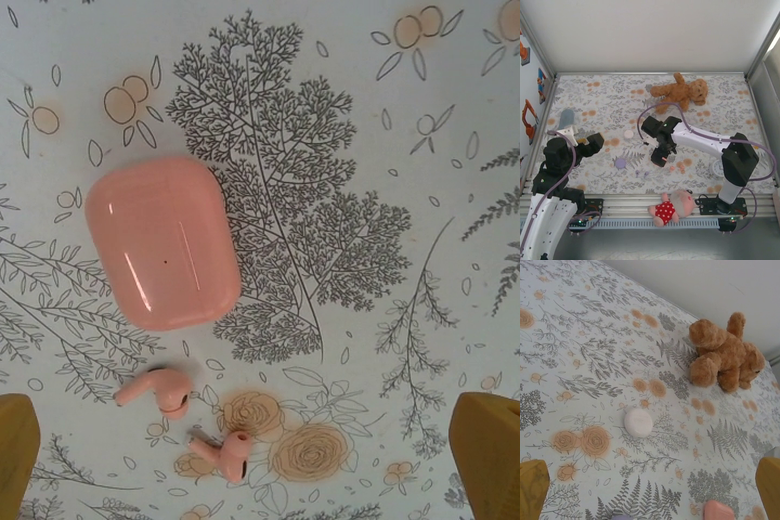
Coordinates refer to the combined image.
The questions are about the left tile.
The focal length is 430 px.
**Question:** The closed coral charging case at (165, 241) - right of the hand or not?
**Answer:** no

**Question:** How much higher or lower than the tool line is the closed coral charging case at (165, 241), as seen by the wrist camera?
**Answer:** It's 17 millimeters up.

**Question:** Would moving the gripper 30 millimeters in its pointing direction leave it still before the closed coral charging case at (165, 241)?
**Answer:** yes

